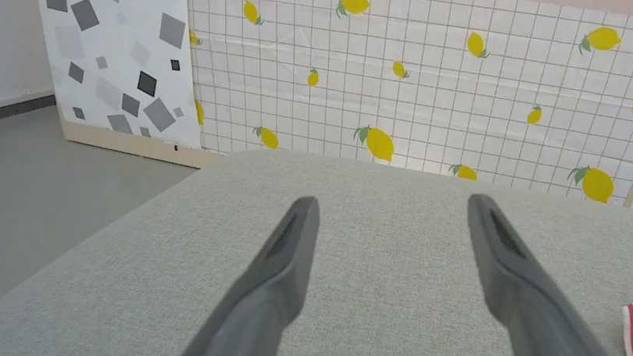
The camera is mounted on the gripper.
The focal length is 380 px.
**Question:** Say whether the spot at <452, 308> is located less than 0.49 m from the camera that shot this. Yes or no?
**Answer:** Yes.

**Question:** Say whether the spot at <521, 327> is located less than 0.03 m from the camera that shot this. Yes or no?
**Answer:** No.

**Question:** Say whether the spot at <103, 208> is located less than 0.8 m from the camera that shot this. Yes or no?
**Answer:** No.

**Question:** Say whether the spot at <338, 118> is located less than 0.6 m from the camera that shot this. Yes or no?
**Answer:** No.

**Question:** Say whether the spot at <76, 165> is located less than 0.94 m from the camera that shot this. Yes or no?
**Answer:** No.

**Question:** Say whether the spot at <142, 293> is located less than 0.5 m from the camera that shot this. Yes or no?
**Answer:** Yes.

